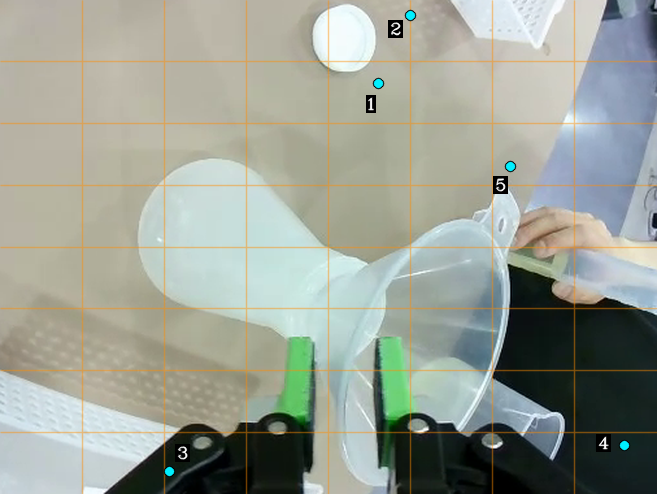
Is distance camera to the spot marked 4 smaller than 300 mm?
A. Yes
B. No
B
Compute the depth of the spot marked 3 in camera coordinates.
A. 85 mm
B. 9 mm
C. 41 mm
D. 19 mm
A
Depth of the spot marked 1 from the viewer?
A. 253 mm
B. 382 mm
B
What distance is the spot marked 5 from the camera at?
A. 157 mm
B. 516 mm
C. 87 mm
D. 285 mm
B
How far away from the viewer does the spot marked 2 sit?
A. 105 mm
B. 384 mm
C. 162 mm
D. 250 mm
B
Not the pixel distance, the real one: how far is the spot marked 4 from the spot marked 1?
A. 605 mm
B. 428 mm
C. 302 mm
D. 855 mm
B
